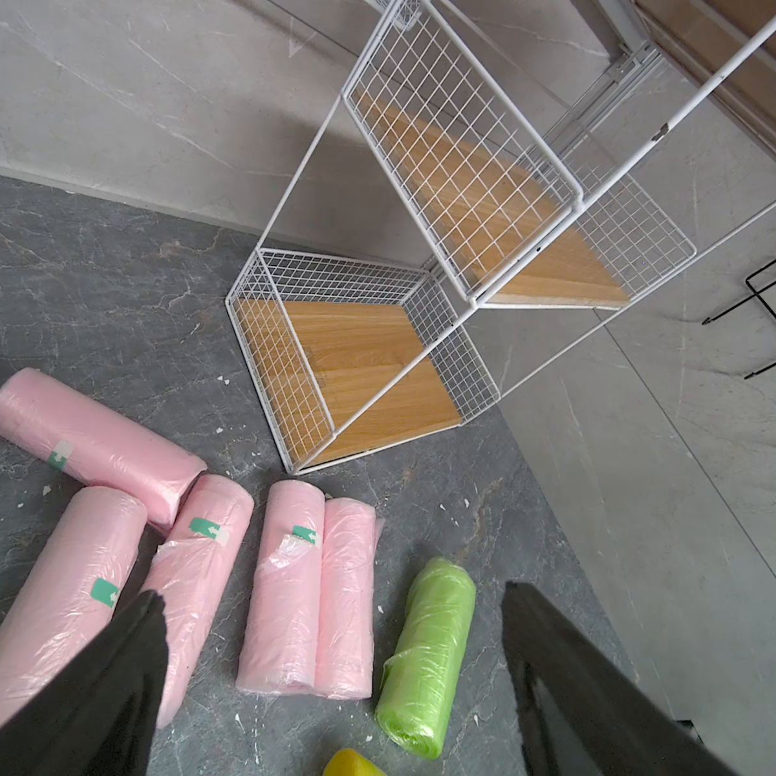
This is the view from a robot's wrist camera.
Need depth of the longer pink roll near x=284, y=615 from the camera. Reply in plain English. Along the camera's viewing axis, the longer pink roll near x=284, y=615 is 11.7 inches out.
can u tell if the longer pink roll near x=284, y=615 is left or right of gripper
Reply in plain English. Compared with the jaws, the longer pink roll near x=284, y=615 is off to the left.
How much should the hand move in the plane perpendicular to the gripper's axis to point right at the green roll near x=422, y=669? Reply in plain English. Centering the claw on the green roll near x=422, y=669 means moving it 2.6 inches to the right and 10.0 inches down.
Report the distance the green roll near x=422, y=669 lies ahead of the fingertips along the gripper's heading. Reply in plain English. The green roll near x=422, y=669 lies ahead of the gripper tips, along the gripper axis, by 5.5 inches.
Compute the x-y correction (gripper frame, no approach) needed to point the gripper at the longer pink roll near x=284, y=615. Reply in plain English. The sideways and vertical offset from the gripper's axis to the longer pink roll near x=284, y=615 is 1.4 inches to the left and 7.3 inches down.
